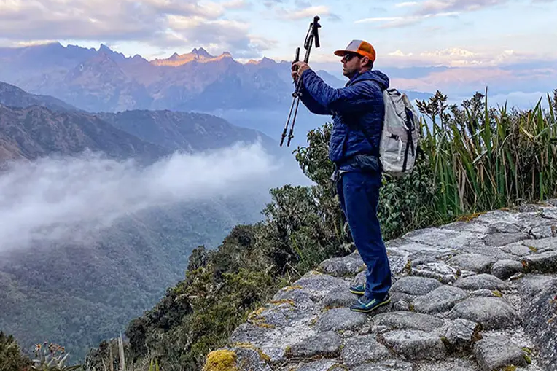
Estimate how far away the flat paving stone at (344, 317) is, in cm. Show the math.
Endpoints: (316, 321), (366, 318)
Actual size ≈ 33.2 cm
Size in pixels = √((366 − 316)² + (321 − 318)²) = 50 px
Focal length ≈ 530 px
Distance = focal length × actual size / size in pixels = 530 × 33.2 / 50 = 351.9 cm
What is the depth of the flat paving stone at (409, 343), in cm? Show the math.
Endpoints: (382, 342), (444, 345)
Actual size ≈ 35.0 cm
Size in pixels = √((444 − 382)² + (345 − 342)²) = 62 px
Distance = focal length × actual size / size in pixels = 530 × 35.0 / 62 = 299.2 cm
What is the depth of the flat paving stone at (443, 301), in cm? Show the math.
Endpoints: (417, 311), (461, 289)
Actual size ≈ 33.4 cm
Size in pixels = √((461 − 417)² + (311 − 289)²) = 49 px
Distance = focal length × actual size / size in pixels = 530 × 33.4 / 49 = 361.3 cm
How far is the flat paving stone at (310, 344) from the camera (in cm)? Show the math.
Endpoints: (287, 347), (341, 346)
Actual size ≈ 31.9 cm
Size in pixels = √((341 − 287)² + (347 − 346)²) = 54 px
Distance = focal length × actual size / size in pixels = 530 × 31.9 / 54 = 313.1 cm
